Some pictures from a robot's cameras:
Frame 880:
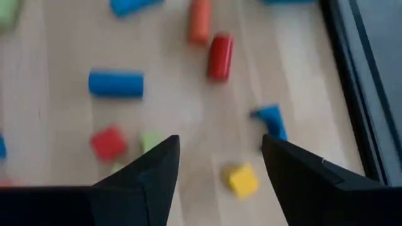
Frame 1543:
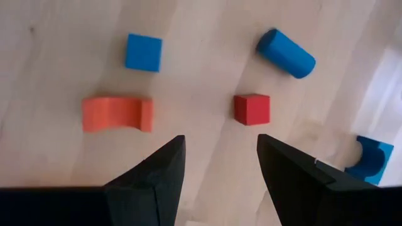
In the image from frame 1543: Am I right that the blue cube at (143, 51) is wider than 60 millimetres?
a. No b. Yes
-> a
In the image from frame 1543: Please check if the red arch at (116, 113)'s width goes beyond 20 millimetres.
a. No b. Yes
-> b
